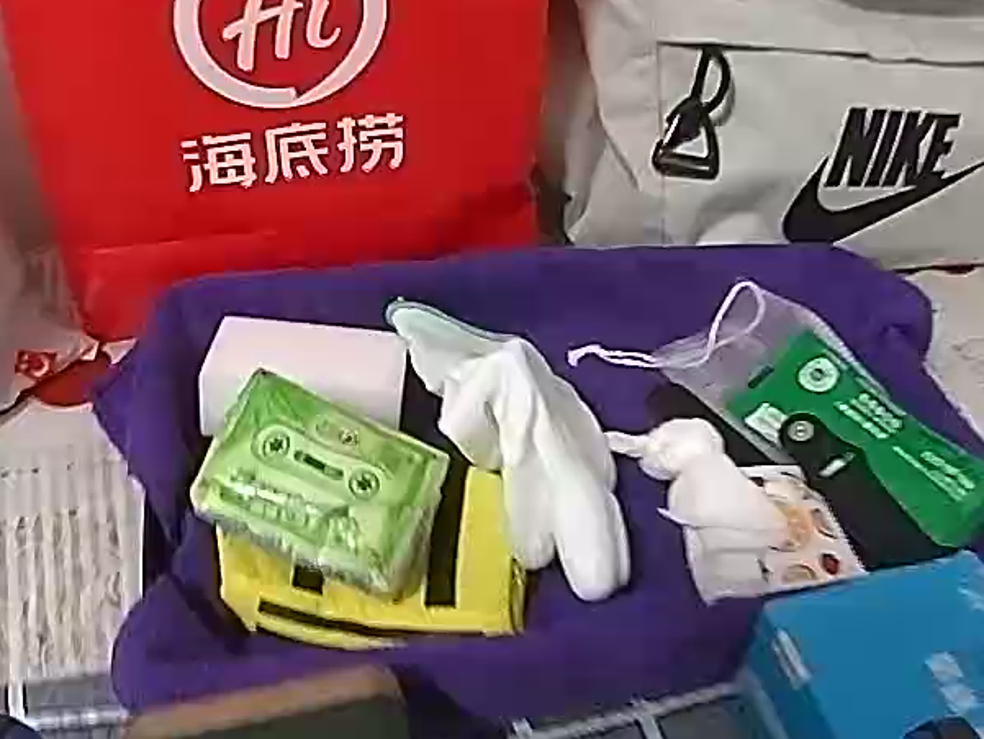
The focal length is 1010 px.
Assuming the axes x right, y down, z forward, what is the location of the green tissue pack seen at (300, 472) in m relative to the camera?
(-0.055, 0.011, 0.325)
